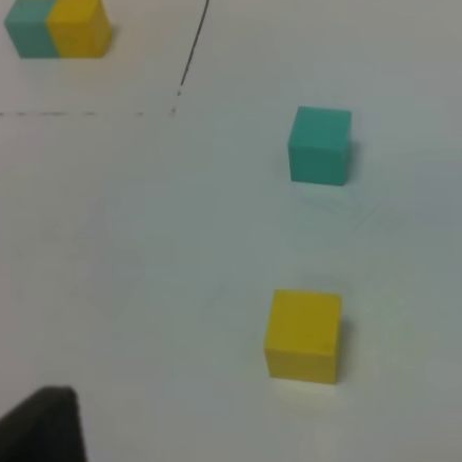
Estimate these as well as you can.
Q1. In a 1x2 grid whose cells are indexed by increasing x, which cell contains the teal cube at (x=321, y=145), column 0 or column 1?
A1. Column 1

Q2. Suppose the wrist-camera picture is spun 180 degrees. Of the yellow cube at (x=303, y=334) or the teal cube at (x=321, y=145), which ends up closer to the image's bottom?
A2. The teal cube

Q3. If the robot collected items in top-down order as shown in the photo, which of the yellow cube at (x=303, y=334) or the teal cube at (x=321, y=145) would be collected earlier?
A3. The teal cube

